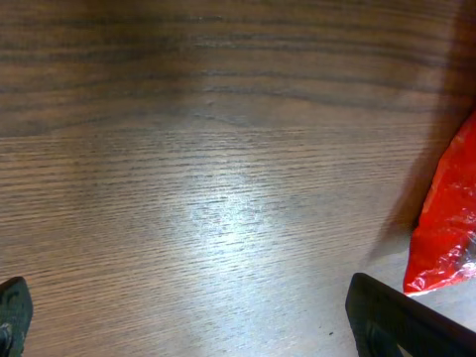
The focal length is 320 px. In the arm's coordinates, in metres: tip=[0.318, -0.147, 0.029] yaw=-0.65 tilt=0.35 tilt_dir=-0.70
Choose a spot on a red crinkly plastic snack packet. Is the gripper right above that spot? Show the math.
Red crinkly plastic snack packet: pixel (460, 233)
Spot straight below the gripper: (154, 219)
Gap right in the image ≈ 0.175 m
Gap up in the image ≈ -0.037 m
Image right, in the arm's axes = (cos(yaw), sin(yaw)) = (cos(-0.65), sin(-0.65)) = (0.796, -0.605)
Image up, in the arm's axes = (-sin(yaw), cos(yaw)) = (0.605, 0.796)
Move = gap right × image right + gap up × image up = 0.175 × (0.796, -0.605) + (-0.037) × (0.605, 0.796) = (0.117, -0.135) m
New position = tip + move = (0.318, -0.147) + (0.117, -0.135) = (0.435, -0.282) m
Length of the move = √(0.117² + (-0.135)²) = 0.179 m
Lined up (within 0.02 m)? 0.179 ≥ 0.02, so no
